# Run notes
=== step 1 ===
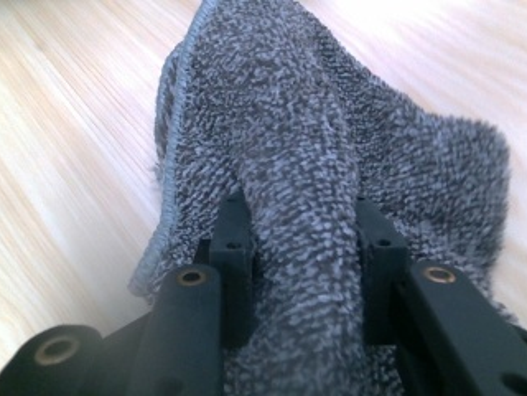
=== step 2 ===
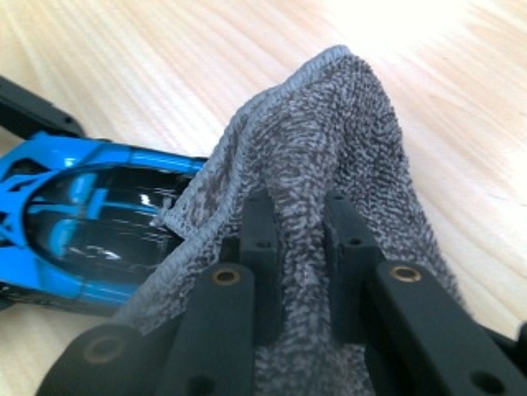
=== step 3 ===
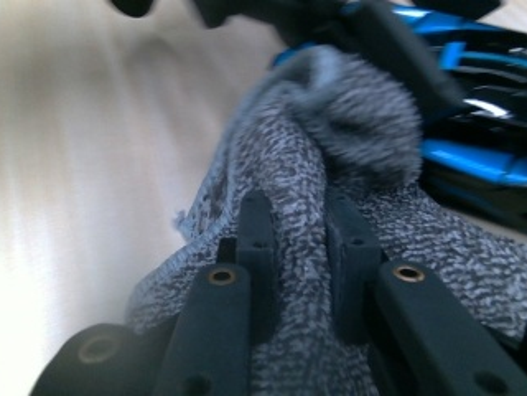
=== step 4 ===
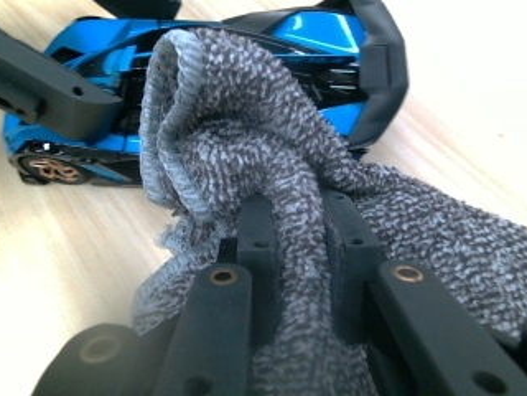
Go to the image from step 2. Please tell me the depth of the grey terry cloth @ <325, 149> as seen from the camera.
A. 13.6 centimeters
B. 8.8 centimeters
B
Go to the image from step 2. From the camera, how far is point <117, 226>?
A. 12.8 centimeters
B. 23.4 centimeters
A
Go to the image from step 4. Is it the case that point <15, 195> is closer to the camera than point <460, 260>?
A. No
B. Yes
A
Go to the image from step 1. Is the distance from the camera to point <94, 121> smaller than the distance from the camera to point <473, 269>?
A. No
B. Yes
A
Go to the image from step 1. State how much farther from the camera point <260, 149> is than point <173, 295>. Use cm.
3.0 centimeters
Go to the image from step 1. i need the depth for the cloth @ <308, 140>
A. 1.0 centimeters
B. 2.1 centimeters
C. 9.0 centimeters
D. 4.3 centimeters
C
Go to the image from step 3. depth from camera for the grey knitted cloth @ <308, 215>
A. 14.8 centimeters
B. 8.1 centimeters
B
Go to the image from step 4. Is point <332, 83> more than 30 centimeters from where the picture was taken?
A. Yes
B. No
B
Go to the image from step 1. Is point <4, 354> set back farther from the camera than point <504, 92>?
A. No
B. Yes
A
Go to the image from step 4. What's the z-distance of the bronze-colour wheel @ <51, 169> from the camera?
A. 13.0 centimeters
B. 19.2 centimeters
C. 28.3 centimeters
A
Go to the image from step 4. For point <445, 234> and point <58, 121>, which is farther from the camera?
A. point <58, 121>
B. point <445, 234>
A
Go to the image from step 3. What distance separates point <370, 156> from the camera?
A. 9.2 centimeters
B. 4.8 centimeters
A
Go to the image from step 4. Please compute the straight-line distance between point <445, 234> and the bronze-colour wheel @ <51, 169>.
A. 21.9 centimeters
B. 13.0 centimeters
B
